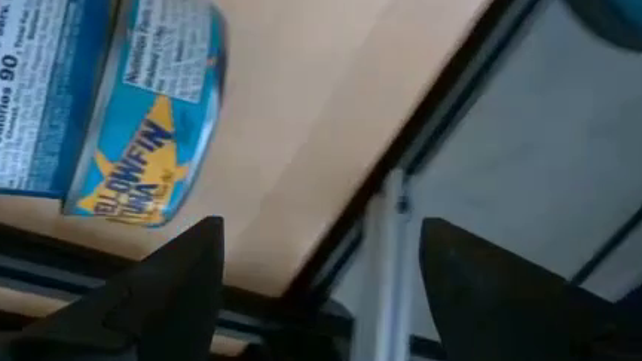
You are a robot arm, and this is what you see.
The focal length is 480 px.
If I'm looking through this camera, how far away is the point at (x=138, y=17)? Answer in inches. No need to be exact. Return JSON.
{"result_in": 5}
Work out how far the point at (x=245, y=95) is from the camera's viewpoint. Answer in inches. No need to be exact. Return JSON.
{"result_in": 9}
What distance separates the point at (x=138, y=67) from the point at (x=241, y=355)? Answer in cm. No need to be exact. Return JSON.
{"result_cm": 21}
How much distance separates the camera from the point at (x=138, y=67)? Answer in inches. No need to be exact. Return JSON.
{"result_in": 5}
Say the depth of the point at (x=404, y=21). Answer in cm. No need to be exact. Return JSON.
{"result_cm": 23}
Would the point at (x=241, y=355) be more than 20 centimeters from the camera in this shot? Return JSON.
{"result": true}
